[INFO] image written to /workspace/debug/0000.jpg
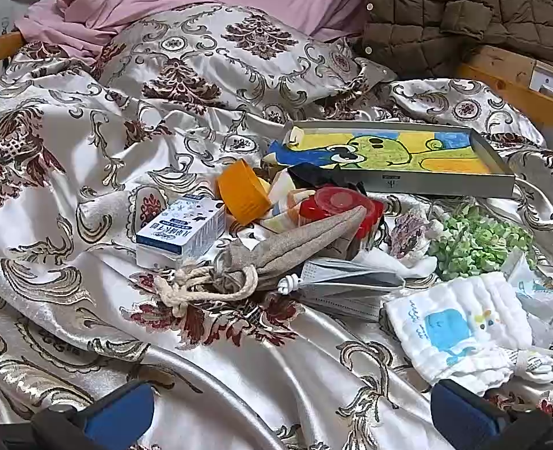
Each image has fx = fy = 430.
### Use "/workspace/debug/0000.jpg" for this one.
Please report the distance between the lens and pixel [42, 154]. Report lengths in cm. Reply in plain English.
About 40.3 cm from the camera.

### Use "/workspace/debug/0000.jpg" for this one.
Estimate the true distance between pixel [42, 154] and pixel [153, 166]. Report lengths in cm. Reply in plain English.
It's about 21.7 cm.

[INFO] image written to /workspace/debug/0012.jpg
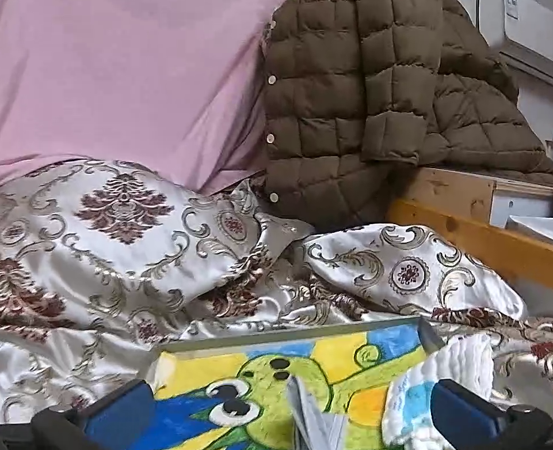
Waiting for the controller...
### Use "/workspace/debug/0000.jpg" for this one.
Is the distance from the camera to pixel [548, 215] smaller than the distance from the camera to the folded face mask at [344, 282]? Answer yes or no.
no

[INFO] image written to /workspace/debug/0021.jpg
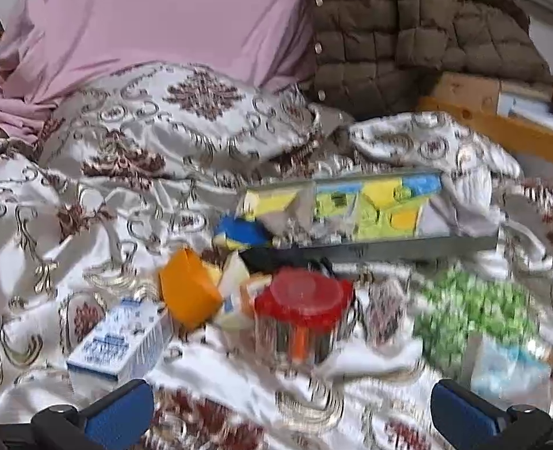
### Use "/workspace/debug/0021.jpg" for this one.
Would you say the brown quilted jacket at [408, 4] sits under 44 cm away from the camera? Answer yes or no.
no

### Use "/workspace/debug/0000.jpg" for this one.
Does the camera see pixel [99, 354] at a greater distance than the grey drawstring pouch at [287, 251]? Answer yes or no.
no

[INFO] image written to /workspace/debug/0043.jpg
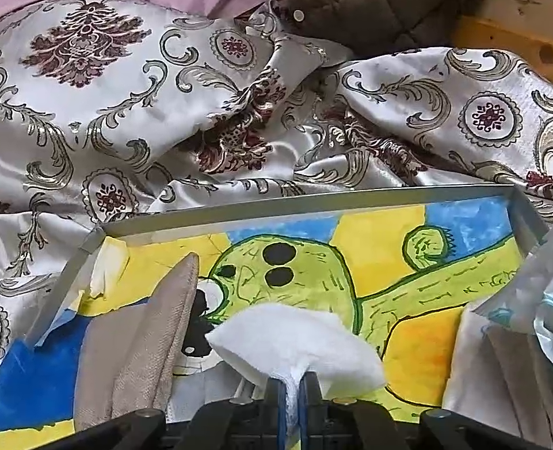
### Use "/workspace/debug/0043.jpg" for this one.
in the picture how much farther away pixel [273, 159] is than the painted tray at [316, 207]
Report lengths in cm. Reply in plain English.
It's 15.3 cm deeper.

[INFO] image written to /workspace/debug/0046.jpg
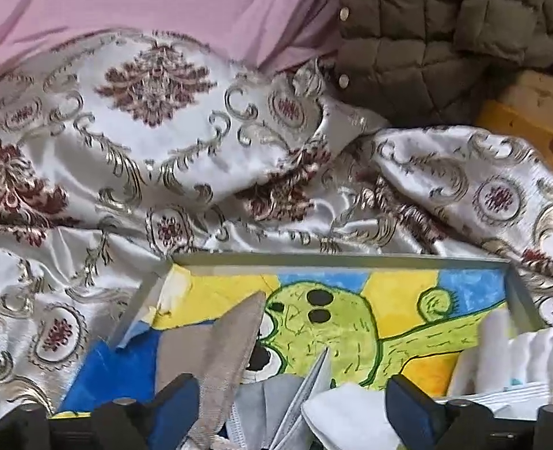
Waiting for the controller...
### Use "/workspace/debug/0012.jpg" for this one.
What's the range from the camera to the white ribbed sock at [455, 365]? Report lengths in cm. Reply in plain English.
Estimated at 37.9 cm.

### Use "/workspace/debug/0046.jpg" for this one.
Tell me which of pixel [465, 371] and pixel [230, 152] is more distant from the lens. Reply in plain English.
Farther: pixel [230, 152]

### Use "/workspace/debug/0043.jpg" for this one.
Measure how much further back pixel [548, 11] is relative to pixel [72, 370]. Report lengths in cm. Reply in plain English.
About 15.8 cm.

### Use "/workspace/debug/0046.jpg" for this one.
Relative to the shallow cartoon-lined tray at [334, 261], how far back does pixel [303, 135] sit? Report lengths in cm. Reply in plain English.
That's about 19.5 cm.

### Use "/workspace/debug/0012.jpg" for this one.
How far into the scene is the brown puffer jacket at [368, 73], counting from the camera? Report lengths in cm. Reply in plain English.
The depth is 86.2 cm.

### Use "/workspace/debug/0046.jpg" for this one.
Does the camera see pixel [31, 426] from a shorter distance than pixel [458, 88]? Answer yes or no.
yes

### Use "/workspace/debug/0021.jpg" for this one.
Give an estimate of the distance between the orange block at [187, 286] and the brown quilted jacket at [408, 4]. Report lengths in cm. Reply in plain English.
Approximately 92.0 cm.

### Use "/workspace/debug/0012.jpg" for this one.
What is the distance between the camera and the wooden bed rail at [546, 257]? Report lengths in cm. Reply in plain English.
Roughly 52.8 cm from the viewpoint.

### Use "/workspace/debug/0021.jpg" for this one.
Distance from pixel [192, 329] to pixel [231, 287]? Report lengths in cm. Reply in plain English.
That's roughly 6.1 cm.

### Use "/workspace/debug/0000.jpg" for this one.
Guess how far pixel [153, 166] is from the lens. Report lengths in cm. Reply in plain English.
It's roughly 60.9 cm from the lens.

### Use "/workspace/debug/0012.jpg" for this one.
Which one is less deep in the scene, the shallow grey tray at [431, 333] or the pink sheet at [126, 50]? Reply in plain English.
Closer: the shallow grey tray

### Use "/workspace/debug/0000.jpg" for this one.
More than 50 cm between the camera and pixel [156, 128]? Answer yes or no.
yes

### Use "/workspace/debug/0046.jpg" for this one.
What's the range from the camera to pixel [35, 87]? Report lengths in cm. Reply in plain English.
Close to 60.9 cm.

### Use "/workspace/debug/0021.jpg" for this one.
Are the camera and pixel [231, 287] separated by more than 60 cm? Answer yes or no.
no

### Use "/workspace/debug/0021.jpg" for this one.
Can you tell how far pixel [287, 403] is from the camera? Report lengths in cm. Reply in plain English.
Pixel [287, 403] sits about 32.9 cm away.

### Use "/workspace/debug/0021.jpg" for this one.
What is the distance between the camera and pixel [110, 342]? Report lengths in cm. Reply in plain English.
About 35.0 cm.

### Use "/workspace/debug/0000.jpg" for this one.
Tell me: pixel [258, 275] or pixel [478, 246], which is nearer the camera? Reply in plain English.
Pixel [258, 275] sits closer.

